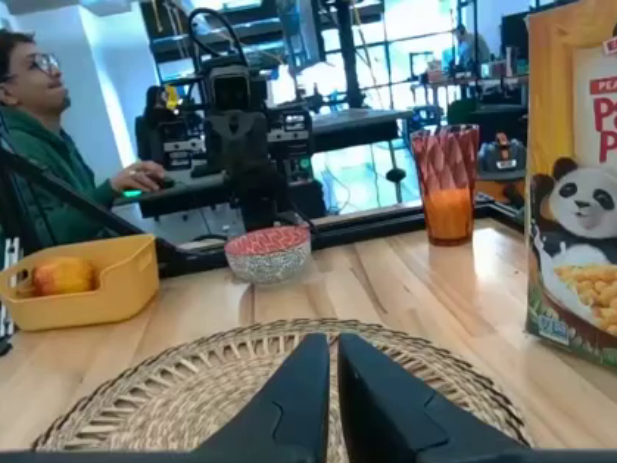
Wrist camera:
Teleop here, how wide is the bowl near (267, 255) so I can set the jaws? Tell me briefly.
Best guess: 0.107 metres.
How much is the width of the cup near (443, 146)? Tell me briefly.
I'd put it at 0.072 metres.
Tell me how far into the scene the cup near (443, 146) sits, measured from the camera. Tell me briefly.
I'd estimate 0.633 metres.
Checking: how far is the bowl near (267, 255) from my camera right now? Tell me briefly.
Maybe 0.591 metres.
